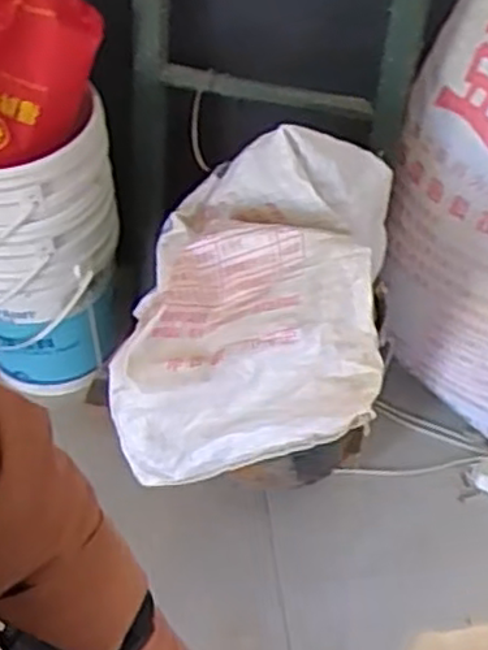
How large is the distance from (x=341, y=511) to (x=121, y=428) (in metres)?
0.565

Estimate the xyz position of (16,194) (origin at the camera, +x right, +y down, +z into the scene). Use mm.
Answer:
(-349, -200, 1290)

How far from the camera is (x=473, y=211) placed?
1.327 metres

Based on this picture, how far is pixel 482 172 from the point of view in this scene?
1309mm

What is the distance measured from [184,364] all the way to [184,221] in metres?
0.296

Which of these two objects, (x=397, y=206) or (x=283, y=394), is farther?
(x=397, y=206)

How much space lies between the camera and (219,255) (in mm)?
1185

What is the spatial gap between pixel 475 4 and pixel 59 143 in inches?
26.77

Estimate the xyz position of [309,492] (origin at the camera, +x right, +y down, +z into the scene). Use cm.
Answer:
(11.6, 29.9, 157.2)

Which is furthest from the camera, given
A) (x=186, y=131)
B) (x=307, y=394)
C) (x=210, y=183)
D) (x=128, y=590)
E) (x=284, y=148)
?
(x=186, y=131)

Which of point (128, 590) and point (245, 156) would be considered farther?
point (245, 156)

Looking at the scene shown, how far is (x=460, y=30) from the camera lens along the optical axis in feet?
4.306

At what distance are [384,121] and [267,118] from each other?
0.639 feet

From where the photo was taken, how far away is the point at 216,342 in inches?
44.19

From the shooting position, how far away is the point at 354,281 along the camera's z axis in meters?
1.074

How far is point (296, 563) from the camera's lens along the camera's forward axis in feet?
4.987

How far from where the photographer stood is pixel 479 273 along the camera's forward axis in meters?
1.352

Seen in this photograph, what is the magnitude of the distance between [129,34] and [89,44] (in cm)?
18.6

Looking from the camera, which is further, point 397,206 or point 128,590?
point 397,206

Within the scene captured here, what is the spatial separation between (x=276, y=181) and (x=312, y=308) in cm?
25.9

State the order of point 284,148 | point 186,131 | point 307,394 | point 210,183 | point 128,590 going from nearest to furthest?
1. point 128,590
2. point 307,394
3. point 284,148
4. point 210,183
5. point 186,131

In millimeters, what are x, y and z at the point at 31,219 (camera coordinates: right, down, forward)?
(-335, -167, 1330)

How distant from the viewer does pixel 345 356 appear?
3.388 ft
